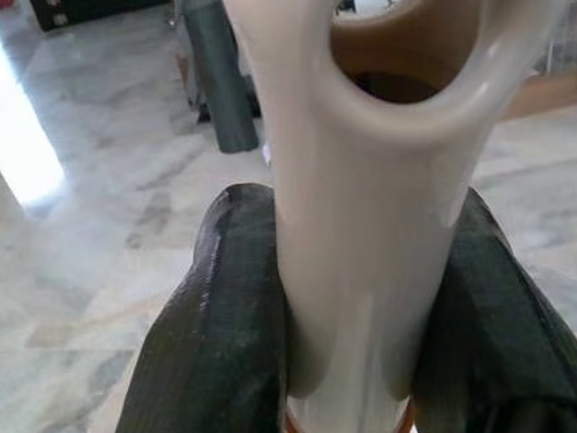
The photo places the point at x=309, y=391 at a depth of 78 millimetres.
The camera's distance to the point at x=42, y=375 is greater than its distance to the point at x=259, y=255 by 1035 millimetres.
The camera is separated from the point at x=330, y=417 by 84 millimetres.
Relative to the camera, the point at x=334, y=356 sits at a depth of 71 millimetres.
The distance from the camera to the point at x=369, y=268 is 61 millimetres.
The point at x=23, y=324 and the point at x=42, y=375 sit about 173 millimetres from each other.
